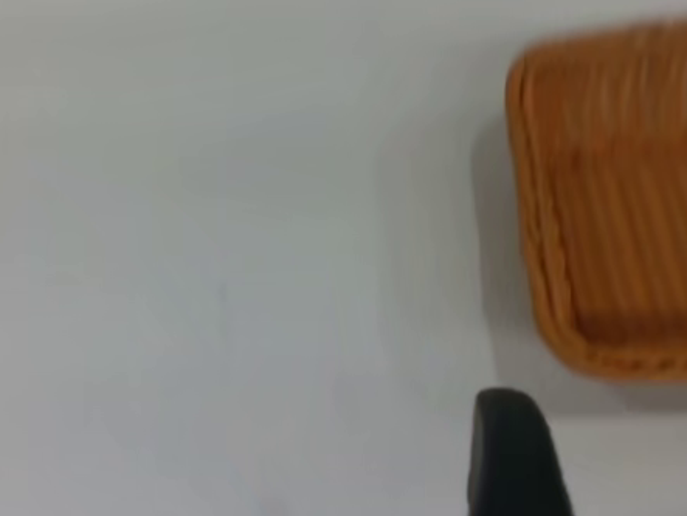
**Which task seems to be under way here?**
Unclear, perhaps moving near a basket

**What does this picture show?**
A blurry view of a woven, basket-like tray partly in frame on a plain pale surface, with a gripper finger poking in from below.

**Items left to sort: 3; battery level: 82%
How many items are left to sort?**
3 items

**What depth does the camera see the basket near (675, 202) at, in centimetres? Number only.**
58.9

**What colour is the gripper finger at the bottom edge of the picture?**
The gripper finger is black.

